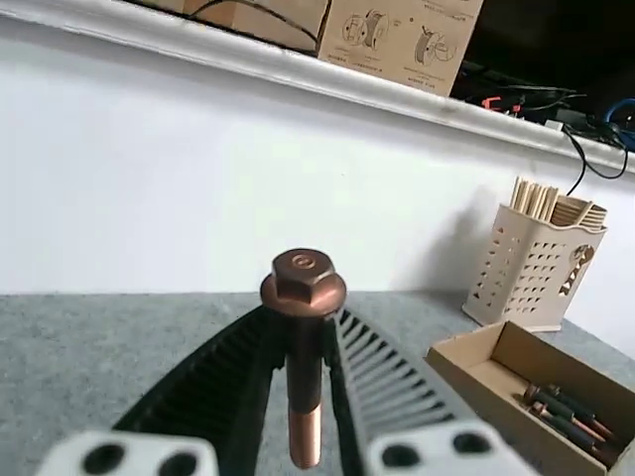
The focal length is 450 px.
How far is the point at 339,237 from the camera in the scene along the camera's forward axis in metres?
0.550

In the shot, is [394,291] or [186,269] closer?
[186,269]

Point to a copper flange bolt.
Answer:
[304, 291]

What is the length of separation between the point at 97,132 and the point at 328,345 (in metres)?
0.362

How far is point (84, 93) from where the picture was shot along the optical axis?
1.227ft

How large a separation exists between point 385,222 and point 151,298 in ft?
0.963

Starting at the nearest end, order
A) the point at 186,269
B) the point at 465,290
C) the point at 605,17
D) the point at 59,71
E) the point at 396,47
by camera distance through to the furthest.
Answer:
the point at 59,71 < the point at 186,269 < the point at 396,47 < the point at 465,290 < the point at 605,17

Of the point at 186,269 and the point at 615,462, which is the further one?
the point at 186,269

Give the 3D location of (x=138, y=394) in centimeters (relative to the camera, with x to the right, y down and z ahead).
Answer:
(-13.2, 11.5, 33.1)

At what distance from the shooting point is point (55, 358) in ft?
1.128

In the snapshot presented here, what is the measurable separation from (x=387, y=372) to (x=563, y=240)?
54.4 centimetres

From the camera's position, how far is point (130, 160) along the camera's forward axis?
0.410 m

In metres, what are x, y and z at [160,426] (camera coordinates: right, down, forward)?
(-0.029, 0.035, 0.084)

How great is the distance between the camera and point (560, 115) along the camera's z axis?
26.03 inches

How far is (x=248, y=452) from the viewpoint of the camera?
87 mm

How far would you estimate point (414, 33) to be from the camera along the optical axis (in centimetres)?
53.6

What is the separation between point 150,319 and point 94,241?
0.091 m

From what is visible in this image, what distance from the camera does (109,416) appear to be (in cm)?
30.5
